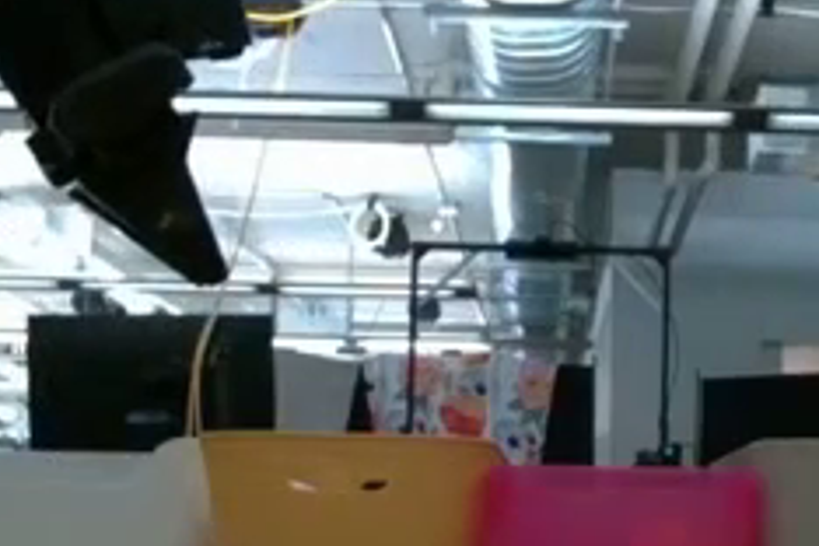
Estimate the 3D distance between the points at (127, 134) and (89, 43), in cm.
5.0
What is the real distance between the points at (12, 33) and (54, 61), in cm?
1.9
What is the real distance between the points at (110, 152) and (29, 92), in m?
0.05
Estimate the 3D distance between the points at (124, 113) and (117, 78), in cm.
1.3
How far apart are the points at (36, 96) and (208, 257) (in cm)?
9.7
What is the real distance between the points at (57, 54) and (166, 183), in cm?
6.8
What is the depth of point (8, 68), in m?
0.49
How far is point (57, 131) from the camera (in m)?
0.44
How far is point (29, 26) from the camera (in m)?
0.48
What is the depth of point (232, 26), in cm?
52.3
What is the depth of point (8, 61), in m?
0.49
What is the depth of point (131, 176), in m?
0.50
